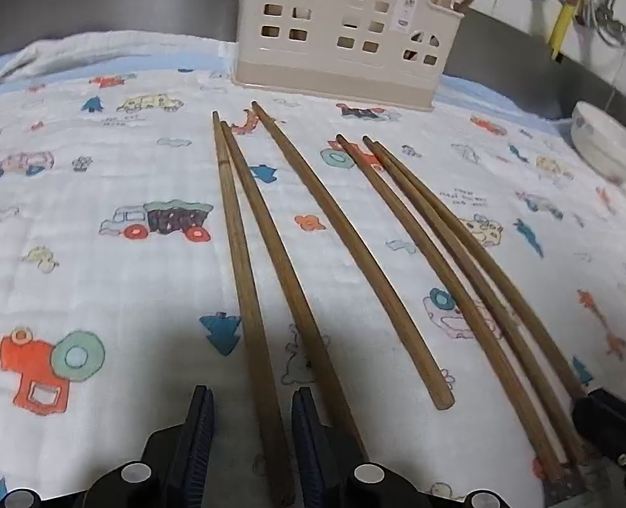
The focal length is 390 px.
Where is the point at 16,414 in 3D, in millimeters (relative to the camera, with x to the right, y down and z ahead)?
(-100, 53, 96)

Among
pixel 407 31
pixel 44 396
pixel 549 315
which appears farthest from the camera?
pixel 407 31

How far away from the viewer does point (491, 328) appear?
17.4cm

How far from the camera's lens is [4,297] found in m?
0.13

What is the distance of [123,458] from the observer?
9.9 cm

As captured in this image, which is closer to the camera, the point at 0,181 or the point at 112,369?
the point at 112,369

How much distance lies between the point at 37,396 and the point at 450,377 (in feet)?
0.52

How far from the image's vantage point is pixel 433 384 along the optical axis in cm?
14.3

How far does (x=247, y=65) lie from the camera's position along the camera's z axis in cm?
30.1

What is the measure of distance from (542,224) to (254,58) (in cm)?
25.9

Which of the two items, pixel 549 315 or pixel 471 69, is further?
pixel 471 69

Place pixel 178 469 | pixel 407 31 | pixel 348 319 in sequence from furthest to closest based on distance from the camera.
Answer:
pixel 407 31, pixel 348 319, pixel 178 469

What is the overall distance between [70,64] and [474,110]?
1.434ft

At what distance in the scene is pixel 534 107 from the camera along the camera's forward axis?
51.3cm

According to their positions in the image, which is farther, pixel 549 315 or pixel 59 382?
pixel 549 315

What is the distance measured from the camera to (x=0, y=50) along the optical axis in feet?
0.92

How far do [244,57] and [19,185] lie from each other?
0.20 metres

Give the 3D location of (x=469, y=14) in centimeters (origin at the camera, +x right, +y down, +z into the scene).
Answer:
(20.9, -30.6, 40.0)

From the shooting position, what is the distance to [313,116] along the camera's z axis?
287mm

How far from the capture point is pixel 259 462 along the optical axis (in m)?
0.11

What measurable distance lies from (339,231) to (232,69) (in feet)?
0.74

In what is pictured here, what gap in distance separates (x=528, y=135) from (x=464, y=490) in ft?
1.40

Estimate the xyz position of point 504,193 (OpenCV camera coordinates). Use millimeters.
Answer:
(147, -49, 272)
